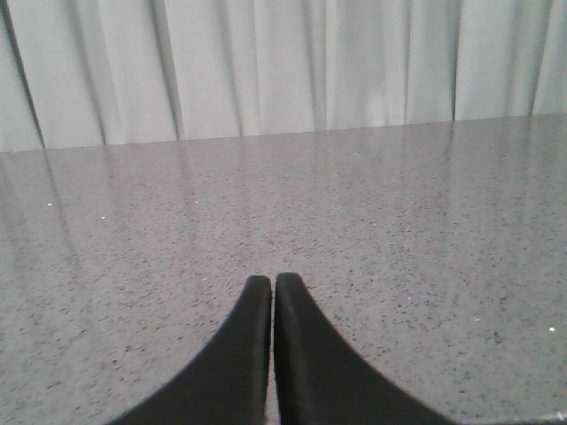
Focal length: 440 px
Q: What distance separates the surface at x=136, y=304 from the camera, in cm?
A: The surface at x=136, y=304 sits about 33.0 centimeters away.
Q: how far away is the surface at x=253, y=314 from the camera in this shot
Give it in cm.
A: Roughly 9.2 centimeters from the viewpoint.
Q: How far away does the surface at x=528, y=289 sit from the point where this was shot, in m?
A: 0.316 meters, roughly.
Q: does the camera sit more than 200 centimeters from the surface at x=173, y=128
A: No
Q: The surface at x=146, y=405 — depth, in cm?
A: I'd say 6.2 centimeters.
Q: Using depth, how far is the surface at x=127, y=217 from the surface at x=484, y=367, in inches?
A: The distance is about 14.8 inches.
